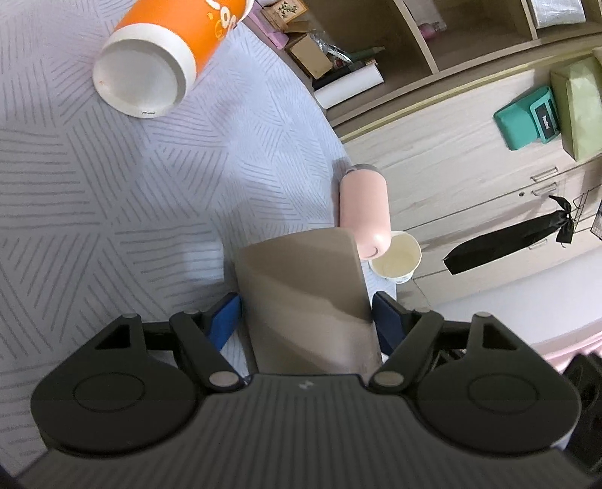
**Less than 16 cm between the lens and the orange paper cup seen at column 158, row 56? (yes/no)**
yes

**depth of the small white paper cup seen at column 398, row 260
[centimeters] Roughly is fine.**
37 cm

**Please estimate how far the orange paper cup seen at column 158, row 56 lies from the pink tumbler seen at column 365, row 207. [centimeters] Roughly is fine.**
26 cm

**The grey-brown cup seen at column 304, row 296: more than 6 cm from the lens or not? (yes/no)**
yes

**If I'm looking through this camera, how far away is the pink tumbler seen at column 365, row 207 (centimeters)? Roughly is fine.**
31 cm

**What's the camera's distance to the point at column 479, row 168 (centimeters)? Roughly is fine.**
64 cm

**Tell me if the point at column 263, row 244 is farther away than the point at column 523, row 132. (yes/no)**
no

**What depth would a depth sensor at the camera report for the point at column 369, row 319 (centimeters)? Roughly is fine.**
13 cm

